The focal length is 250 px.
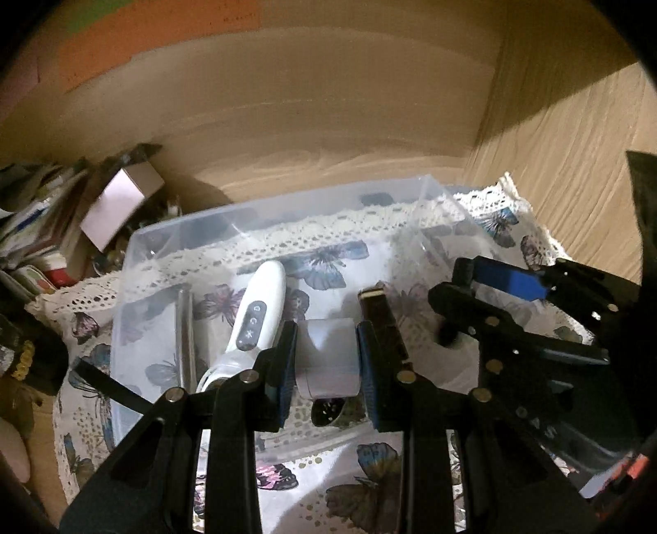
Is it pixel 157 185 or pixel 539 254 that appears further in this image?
pixel 539 254

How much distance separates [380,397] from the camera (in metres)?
0.069

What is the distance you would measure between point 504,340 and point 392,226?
7.48 inches

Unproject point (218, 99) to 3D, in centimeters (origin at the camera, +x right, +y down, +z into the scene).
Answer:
(-10.2, -15.3, 18.0)

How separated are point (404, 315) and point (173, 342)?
0.624ft

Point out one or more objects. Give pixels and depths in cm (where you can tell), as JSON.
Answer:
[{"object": "clear rectangular plastic bin", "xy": [136, 247]}, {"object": "dark button panel", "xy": [257, 312], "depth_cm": 17.1}, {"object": "silver metal rod", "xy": [185, 333], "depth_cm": 16.5}]

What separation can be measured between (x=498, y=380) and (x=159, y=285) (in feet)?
0.782

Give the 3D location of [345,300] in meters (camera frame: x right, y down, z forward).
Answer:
(0.014, 0.028, 0.206)

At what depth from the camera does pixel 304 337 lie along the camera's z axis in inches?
4.33

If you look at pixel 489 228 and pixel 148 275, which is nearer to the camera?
pixel 148 275

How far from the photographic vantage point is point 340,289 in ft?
0.696

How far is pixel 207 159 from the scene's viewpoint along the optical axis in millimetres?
222

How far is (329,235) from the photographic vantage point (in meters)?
0.245

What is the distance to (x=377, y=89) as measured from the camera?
0.728ft

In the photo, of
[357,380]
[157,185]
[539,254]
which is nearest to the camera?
[357,380]

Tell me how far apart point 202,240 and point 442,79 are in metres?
0.320

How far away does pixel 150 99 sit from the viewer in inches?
5.82

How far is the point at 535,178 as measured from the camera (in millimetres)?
231
